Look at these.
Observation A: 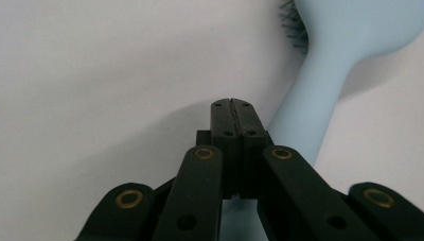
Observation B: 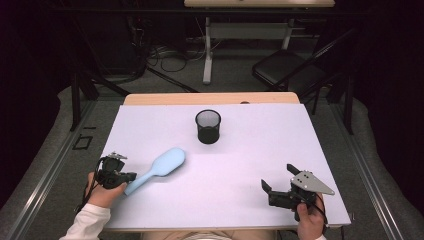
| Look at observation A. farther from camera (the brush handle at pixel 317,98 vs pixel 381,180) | pixel 381,180 |
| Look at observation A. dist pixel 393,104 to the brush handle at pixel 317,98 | 7 centimetres |
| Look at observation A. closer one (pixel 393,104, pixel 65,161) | pixel 65,161 |
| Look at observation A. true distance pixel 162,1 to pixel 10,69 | 8 centimetres |
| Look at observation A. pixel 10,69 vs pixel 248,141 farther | pixel 10,69 |
